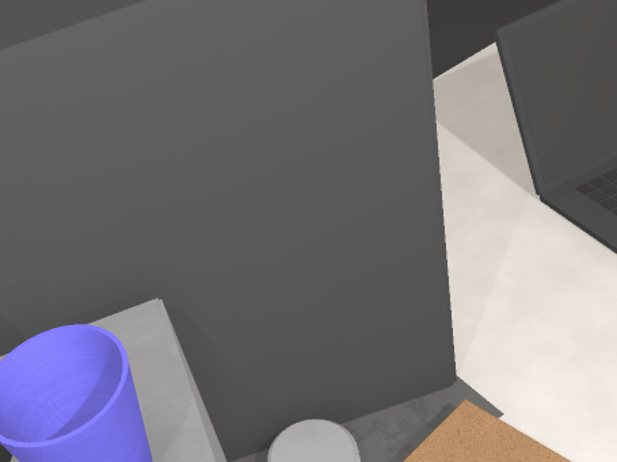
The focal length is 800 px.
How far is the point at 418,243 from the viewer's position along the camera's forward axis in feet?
2.274

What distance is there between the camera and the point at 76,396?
1.600 feet

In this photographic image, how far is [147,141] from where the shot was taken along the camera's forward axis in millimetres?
556

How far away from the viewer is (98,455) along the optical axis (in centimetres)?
42.2

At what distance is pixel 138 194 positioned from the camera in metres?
0.579

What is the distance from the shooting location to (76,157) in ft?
1.790

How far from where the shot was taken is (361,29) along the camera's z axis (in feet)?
1.837

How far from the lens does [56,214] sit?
566 millimetres

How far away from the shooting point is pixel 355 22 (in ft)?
1.823
